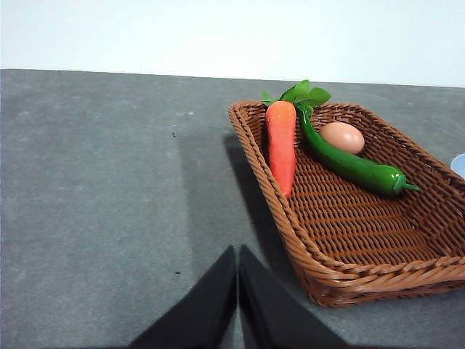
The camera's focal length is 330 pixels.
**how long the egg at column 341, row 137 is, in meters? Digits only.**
0.056

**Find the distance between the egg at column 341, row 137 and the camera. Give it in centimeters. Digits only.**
41.5

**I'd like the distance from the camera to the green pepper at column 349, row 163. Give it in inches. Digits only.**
14.9

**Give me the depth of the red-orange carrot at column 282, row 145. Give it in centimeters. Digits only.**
36.9

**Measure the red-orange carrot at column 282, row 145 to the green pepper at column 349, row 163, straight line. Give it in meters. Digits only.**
0.081

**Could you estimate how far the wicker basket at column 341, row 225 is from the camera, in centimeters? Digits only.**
32.2

